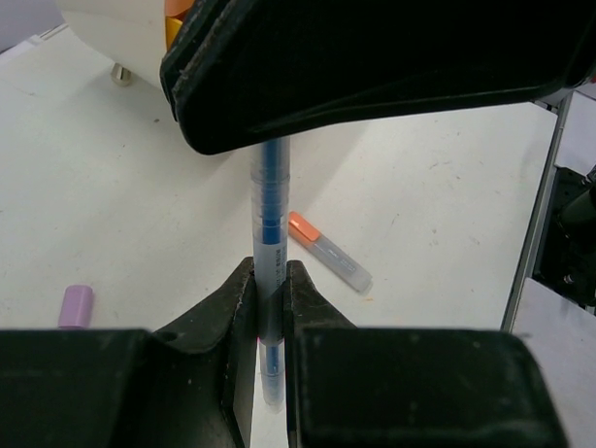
[INFO] further back: the point at (43, 5) or the point at (129, 49): point at (43, 5)
[INFO] farther object (the point at (350, 43) | the point at (75, 114)): point at (75, 114)
[INFO] the point at (528, 312) depth from viewpoint (m): 0.436
[INFO] d(the point at (43, 5), the point at (350, 43)) (m): 0.670
[INFO] line length the point at (528, 312) to the point at (571, 58) (m): 0.436
[INFO] sensor-to-point at (571, 58) distance (m): 0.076
[INFO] depth of the point at (299, 40) (m): 0.065
